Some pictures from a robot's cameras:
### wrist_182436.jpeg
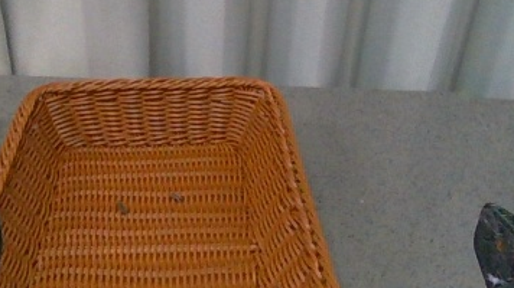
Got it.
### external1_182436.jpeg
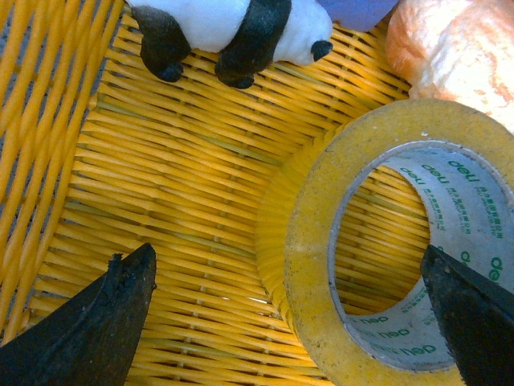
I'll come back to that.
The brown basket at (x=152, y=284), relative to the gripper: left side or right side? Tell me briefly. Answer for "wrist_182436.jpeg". From what I can see, left.
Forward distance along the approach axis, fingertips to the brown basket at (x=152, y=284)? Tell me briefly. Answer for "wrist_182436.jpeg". About 0.211 meters.
